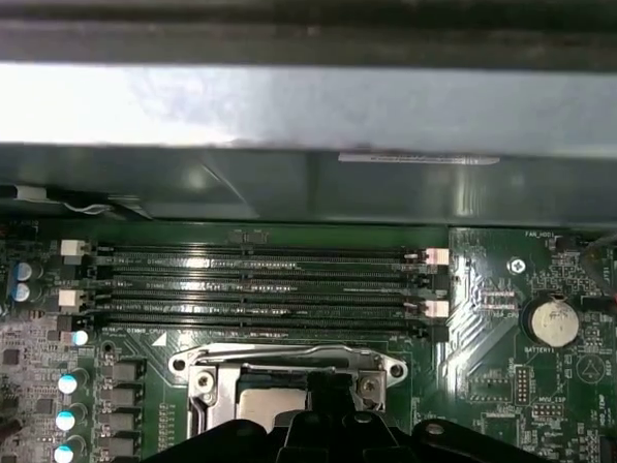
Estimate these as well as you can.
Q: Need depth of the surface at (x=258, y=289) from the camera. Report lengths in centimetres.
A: approx. 17.7 cm
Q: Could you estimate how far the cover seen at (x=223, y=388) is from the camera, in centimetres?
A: approx. 16.9 cm
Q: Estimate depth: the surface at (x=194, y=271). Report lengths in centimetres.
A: approx. 17.8 cm
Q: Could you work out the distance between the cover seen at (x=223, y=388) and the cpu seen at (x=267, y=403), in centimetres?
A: approx. 1.9 cm
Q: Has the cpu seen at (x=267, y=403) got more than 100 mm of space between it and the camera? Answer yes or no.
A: yes
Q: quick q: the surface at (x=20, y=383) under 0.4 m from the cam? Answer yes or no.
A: yes
